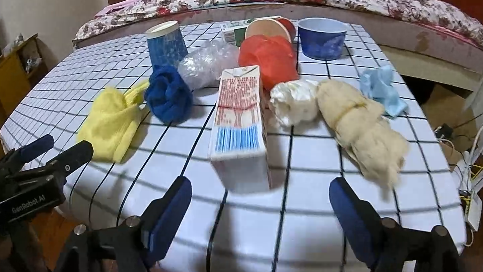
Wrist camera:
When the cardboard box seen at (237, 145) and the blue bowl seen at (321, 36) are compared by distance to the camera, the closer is the cardboard box.
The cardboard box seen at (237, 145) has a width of 3.6 centimetres.
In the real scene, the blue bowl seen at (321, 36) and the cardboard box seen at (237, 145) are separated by 22.6 centimetres, point to point.
